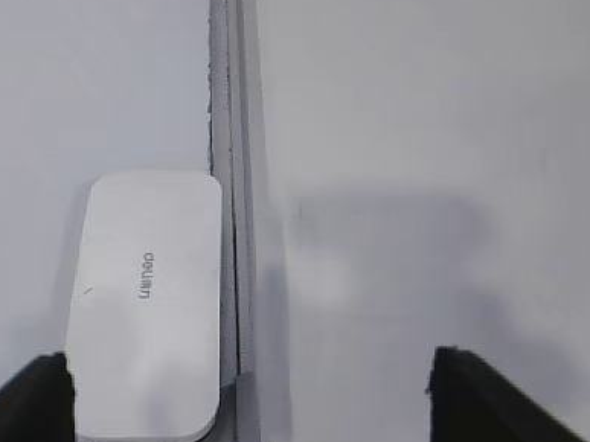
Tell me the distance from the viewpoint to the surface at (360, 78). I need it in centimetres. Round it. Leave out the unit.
45
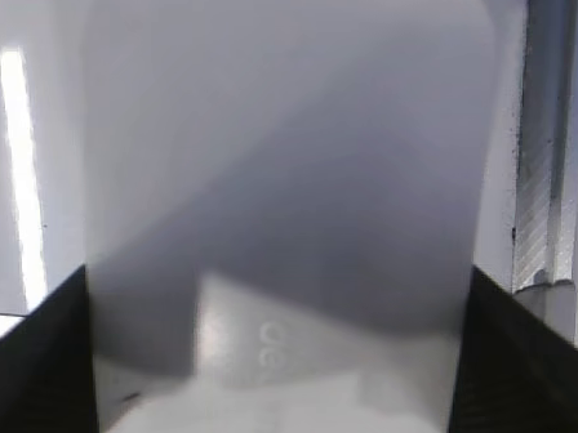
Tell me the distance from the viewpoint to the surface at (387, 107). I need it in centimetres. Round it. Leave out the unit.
9
